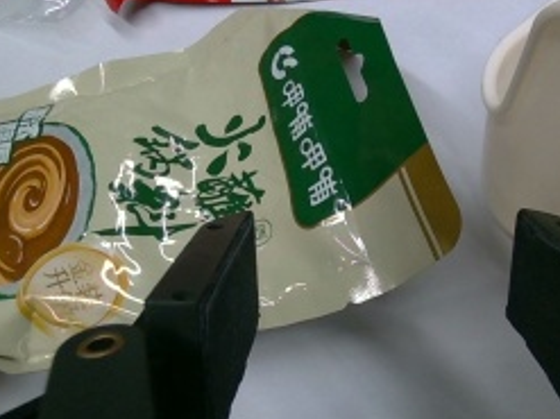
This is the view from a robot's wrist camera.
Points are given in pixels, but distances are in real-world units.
### Can you estimate how far the spot at pixel <105, 300> is from the spot at pixel <193, 390>?
9.0 cm

### Can you estimate how far the spot at pixel <386, 87> is from the spot at pixel <527, 170>?
4.7 cm

### Can you estimate how far the spot at pixel <216, 78> is from the spot at pixel <103, 361>?
14.5 cm

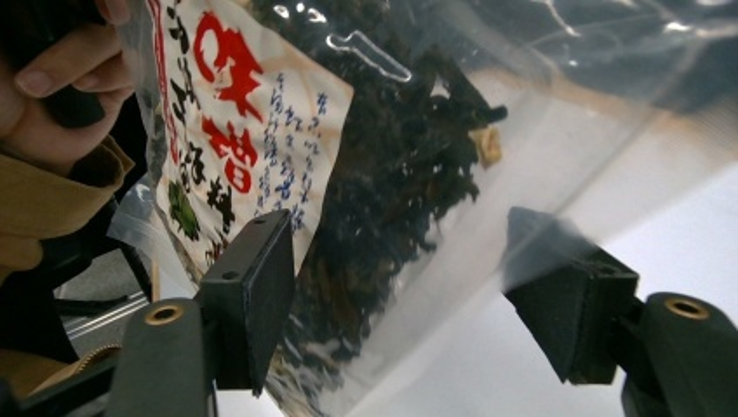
### Can you estimate how far the spot at pixel <169, 346> is from the spot at pixel <566, 284>?
7.2 cm

### Can you estimate how far the spot at pixel <716, 280> is from the spot at pixel <199, 174>?
32.6 cm

### Can you estimate how far the spot at pixel <187, 292> is from the spot at pixel <634, 336>?
34.2 cm

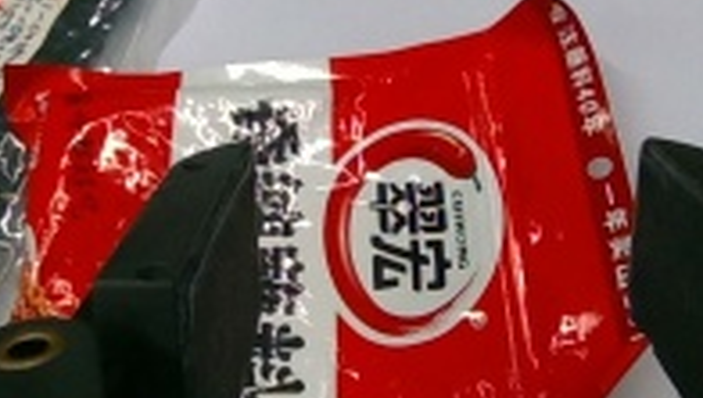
### Can you estimate how far the spot at pixel <668, 227> is from the spot at pixel <102, 98>?
24.1 cm

### Can you estimate how far the spot at pixel <679, 231> is from the spot at pixel <399, 317>?
17.4 cm

### Can you estimate how far the spot at pixel <159, 324> is from the spot at pixel <224, 206>?
1.8 cm

